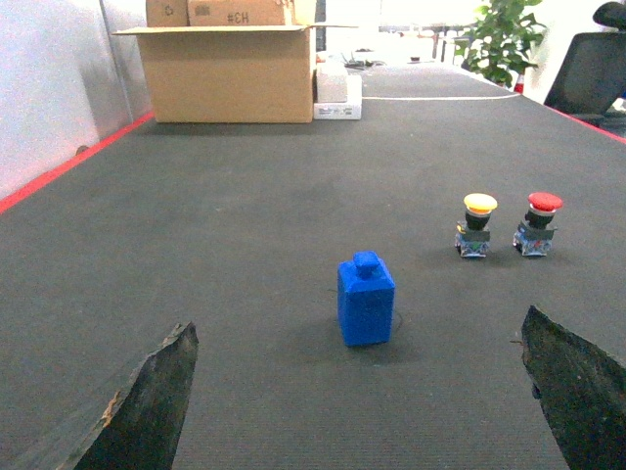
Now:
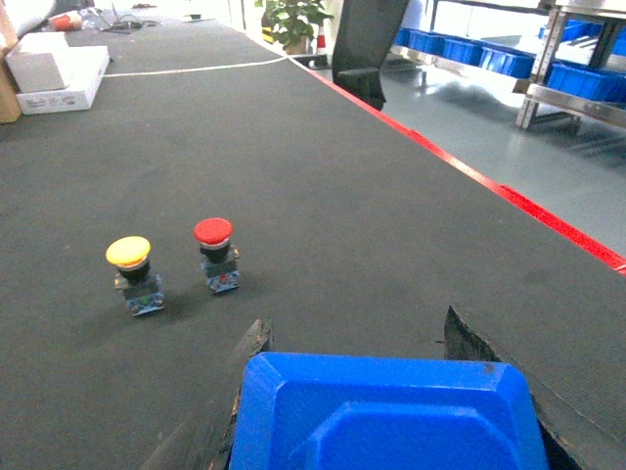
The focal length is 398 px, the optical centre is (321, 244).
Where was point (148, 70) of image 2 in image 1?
[395, 95]
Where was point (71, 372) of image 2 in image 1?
[429, 280]
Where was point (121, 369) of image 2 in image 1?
[467, 287]
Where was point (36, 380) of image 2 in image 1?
[405, 279]
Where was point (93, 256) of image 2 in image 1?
[410, 213]
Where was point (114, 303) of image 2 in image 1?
[442, 246]
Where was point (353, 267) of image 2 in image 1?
out of view
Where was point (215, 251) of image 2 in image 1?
[543, 217]
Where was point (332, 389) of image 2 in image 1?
out of view
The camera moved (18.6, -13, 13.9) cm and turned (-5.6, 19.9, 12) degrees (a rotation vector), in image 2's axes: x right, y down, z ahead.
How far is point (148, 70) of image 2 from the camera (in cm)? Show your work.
In image 1: (395, 95)
Lens distortion: small
Without the rotation = (395, 95) rotated by (5.6, -19.9, -12) degrees = (218, 49)
Parallax in x = 218 - 148 = 70 px
Pixels from centre = 218 - 321 = -103 px
Depth = (focal length * move right - pixels from centre * move ahead) / parallax = (398 * 18.6 - (-103) * 13.9) / 70 = (7402.8 - (-1431.7)) / 70 = 8834.5 / 70 = 126.2 cm
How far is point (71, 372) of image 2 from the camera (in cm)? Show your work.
In image 1: (429, 280)
Lens distortion: small
Without the rotation = (429, 280) rotated by (5.6, -19.9, -12) degrees = (290, 232)
Parallax in x = 290 - 71 = 219 px
Pixels from centre = 290 - 321 = -31 px
Depth = (focal length * move right - pixels from centre * move ahead) / parallax = (398 * 18.6 - (-31) * 13.9) / 219 = (7402.8 - (-430.9)) / 219 = 7833.7 / 219 = 35.8 cm
